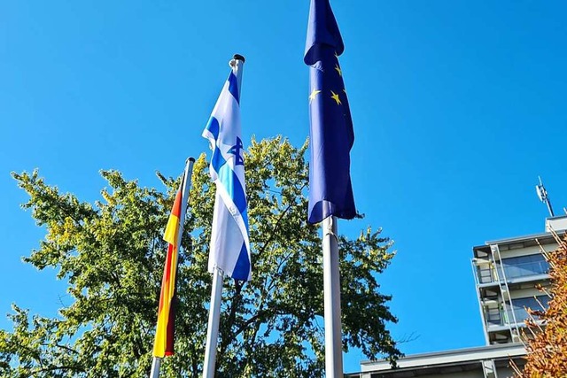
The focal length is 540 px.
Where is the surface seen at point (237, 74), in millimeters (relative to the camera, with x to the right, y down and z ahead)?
(-922, -2310, 10984)

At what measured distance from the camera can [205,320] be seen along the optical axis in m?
18.6

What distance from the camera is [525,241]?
1978 inches

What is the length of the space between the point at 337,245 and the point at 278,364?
12.5 meters

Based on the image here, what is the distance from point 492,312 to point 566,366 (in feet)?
167

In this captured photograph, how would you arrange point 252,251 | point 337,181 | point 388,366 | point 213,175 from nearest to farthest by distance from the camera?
point 337,181 < point 213,175 < point 252,251 < point 388,366

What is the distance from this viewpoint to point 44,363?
17891 mm

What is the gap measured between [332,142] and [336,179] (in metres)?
0.60

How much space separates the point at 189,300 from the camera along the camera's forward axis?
60.2 feet

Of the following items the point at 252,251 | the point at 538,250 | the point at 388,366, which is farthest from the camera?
the point at 538,250

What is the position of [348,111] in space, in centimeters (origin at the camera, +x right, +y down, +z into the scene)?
(97, -116, 807)

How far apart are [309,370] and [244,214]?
10538 millimetres

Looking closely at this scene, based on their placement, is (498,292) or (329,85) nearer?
(329,85)

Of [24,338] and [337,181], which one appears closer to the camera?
[337,181]

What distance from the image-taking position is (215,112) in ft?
34.3

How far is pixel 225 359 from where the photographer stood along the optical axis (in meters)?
18.0

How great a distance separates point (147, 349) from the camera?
59.9 feet

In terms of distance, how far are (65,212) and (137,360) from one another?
6.74 m

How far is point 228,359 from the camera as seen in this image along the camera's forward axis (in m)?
18.0

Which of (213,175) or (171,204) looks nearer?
(213,175)

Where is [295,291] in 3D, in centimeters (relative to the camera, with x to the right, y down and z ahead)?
(45, 383, 2027)

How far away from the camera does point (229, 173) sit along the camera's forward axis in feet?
31.7

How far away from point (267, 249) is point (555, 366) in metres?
15.9
